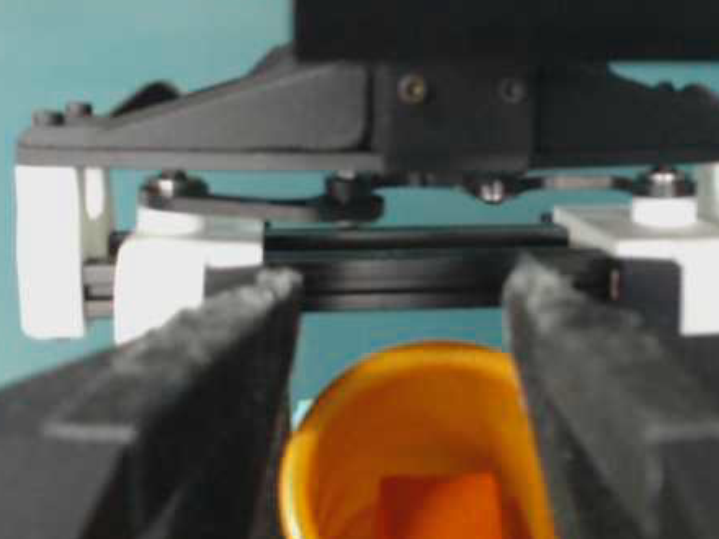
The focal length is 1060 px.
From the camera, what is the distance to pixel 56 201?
163mm

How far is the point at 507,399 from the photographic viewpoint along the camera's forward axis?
0.184m

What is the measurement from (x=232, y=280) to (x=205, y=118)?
0.084 feet

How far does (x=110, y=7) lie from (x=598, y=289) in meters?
0.312

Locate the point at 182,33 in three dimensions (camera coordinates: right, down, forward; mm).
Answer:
(-70, -94, 425)

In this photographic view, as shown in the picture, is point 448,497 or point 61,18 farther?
point 61,18

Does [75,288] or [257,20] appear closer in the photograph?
[75,288]

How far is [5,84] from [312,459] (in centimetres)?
29.8

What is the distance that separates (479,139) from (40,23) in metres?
0.325

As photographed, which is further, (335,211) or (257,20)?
(257,20)

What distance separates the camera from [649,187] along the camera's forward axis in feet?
0.624

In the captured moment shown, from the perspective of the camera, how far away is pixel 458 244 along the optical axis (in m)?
0.190

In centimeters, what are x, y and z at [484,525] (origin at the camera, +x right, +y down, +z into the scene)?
(2.2, 4.6, 19.1)

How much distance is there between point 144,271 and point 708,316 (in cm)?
9.0

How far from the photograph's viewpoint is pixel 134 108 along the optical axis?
16.8 cm

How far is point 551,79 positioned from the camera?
160mm

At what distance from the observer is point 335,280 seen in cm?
17.4

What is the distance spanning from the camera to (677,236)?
178mm

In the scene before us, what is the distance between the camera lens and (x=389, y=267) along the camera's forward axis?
0.174 meters

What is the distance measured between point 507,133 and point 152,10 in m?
0.310

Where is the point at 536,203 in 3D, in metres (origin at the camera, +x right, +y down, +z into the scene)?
(0.064, -0.024, 0.383)
